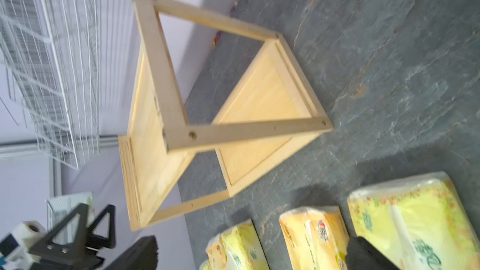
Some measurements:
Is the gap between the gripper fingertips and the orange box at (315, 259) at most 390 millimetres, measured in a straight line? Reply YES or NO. YES
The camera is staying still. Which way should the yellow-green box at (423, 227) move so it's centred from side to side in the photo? left
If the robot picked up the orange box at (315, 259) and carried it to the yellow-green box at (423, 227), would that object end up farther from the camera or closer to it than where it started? closer
